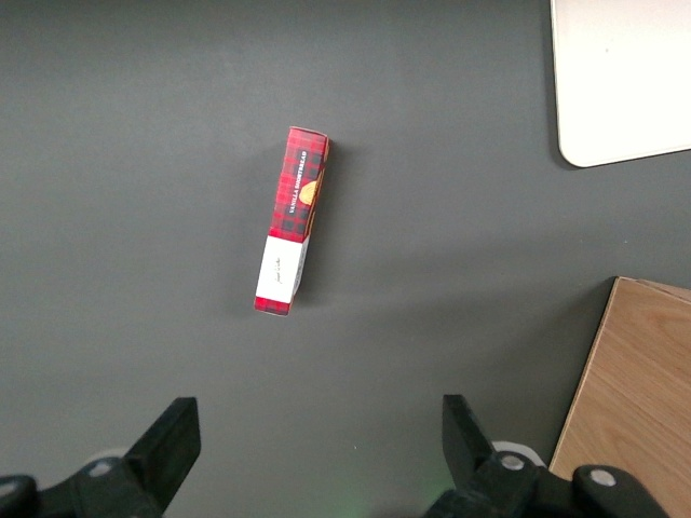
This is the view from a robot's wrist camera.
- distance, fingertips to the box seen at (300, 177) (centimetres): 33.6
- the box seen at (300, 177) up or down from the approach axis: up
